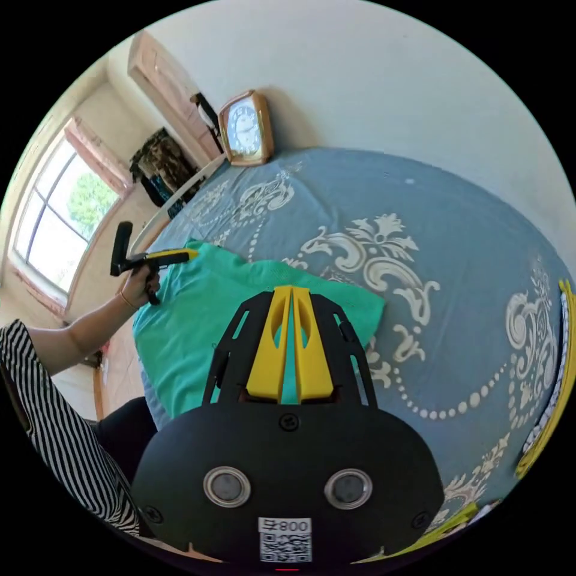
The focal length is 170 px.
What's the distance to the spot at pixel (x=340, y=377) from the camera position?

That's 6.3 cm.

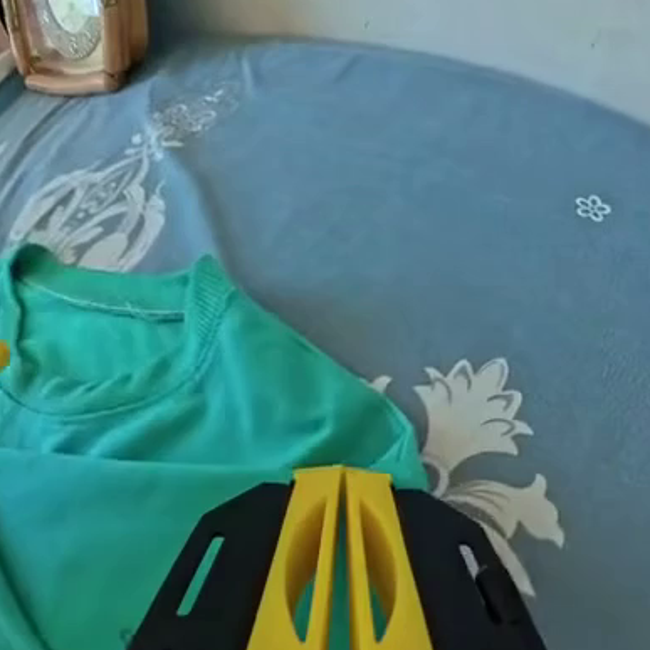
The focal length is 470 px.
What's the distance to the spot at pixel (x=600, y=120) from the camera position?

That's 35.4 cm.

